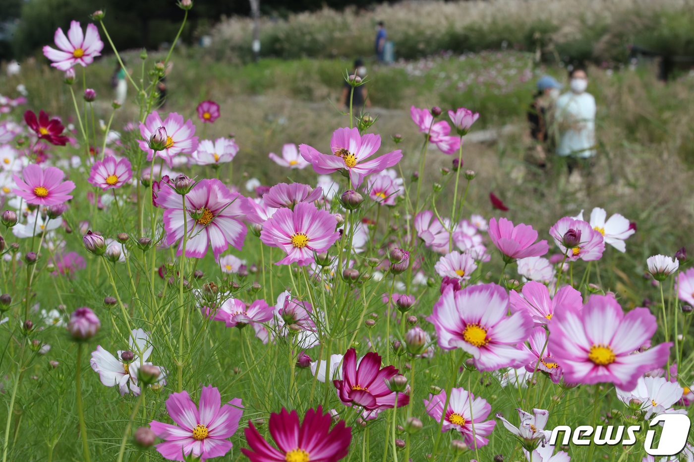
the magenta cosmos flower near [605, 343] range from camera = 47.7 cm.
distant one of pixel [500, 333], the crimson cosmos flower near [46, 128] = The crimson cosmos flower near [46, 128].
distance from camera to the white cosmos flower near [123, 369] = 62.9 cm.
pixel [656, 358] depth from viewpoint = 45.2 cm.
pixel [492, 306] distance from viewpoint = 51.9 cm.
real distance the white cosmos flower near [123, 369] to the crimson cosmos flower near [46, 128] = 42.4 cm.
